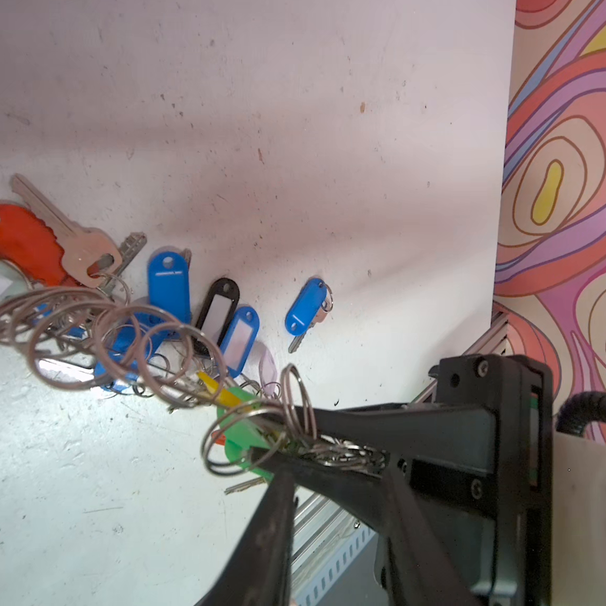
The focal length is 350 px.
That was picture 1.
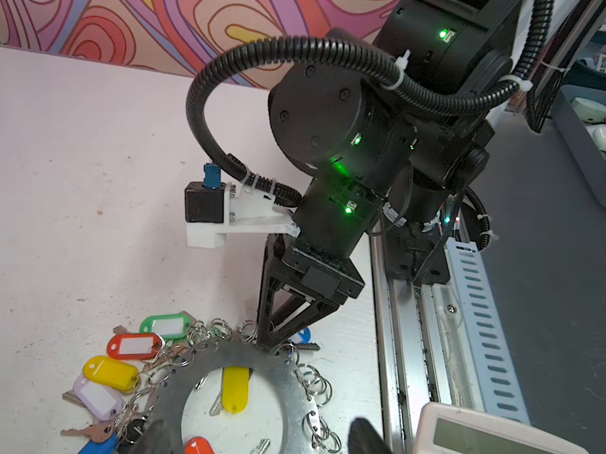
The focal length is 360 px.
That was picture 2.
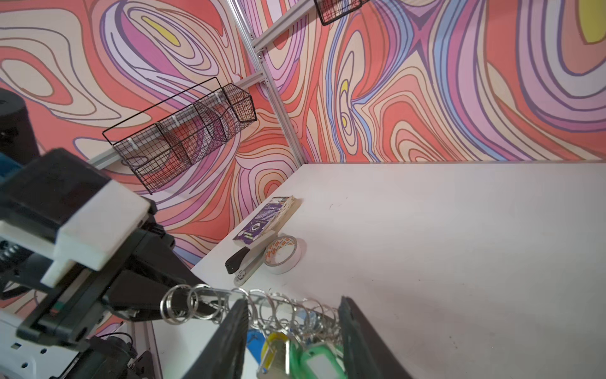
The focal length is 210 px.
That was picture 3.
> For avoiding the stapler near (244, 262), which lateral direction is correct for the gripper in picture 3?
right
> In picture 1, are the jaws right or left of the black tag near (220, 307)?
right
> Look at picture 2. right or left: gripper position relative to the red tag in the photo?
right
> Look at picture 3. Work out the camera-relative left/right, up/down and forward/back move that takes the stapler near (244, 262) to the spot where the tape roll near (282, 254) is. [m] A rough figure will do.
right 0.09; up 0.02; forward 0.00
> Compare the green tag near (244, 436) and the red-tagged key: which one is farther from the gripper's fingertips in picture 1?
red-tagged key
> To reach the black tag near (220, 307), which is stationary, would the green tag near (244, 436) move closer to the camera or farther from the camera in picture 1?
farther
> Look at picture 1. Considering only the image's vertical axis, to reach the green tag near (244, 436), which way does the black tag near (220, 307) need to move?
down
